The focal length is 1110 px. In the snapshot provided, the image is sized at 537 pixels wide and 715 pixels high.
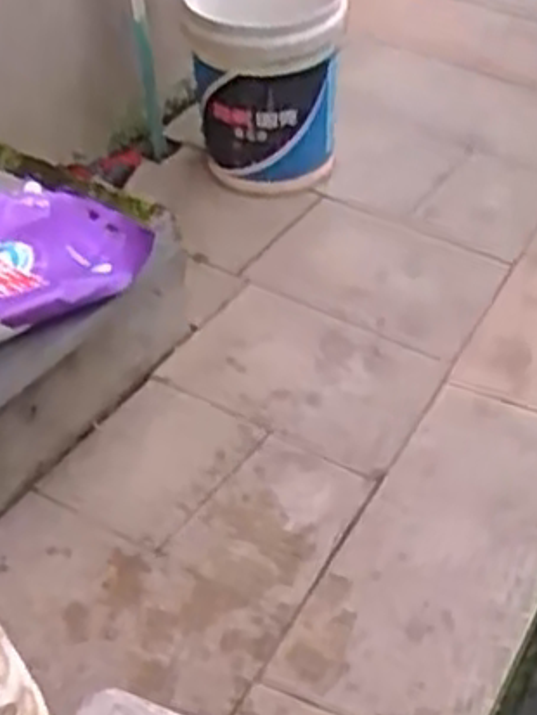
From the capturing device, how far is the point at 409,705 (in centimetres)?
142.7

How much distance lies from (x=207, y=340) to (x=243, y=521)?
39.5cm

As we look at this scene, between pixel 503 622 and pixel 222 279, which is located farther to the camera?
pixel 222 279

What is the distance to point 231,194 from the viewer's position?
7.362 ft

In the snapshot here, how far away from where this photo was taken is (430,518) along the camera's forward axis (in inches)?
66.85

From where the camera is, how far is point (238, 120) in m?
2.151

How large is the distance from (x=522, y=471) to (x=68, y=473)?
71.4 cm

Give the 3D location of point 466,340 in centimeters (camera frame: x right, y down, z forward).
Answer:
(35.4, -3.0, 197.7)

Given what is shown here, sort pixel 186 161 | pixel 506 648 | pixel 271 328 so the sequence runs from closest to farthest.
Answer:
pixel 506 648, pixel 271 328, pixel 186 161

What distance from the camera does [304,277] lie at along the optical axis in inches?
80.90

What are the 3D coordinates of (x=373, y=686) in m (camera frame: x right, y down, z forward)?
(0.142, 0.448, 1.465)

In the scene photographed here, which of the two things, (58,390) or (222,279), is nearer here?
(58,390)

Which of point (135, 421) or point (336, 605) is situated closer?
point (336, 605)

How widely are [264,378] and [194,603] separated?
477mm

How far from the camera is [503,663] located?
1.475 meters

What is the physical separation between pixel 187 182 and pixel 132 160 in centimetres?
13.0

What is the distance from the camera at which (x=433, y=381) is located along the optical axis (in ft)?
6.326

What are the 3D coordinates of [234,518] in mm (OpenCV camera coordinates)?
(-52, 248, 1690)

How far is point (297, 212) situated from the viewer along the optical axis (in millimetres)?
2225

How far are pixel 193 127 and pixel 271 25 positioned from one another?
19.34 inches

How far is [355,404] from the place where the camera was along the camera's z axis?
188.7cm

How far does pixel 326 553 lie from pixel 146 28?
1192 mm

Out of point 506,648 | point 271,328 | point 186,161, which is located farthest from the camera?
point 186,161
